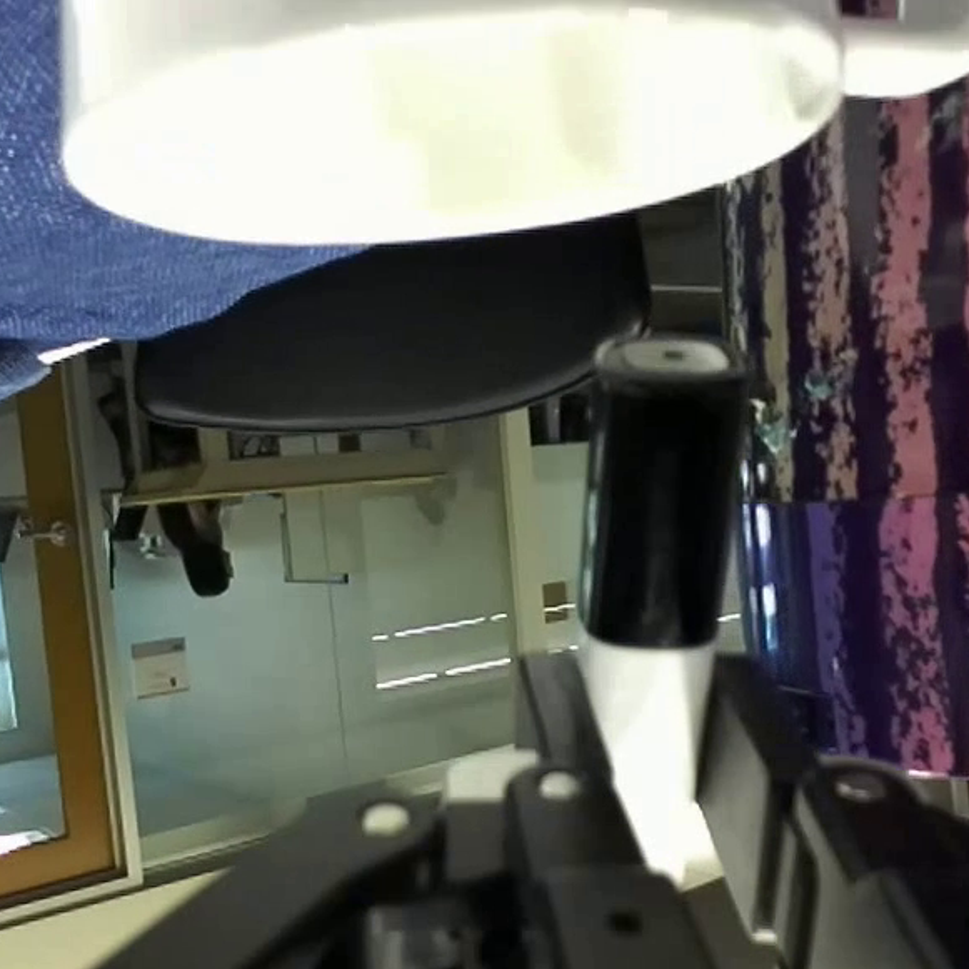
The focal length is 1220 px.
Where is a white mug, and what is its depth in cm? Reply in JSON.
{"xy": [279, 119], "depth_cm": 13.2}
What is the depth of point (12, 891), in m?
4.40
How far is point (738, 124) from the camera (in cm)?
14.9
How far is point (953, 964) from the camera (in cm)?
9.2
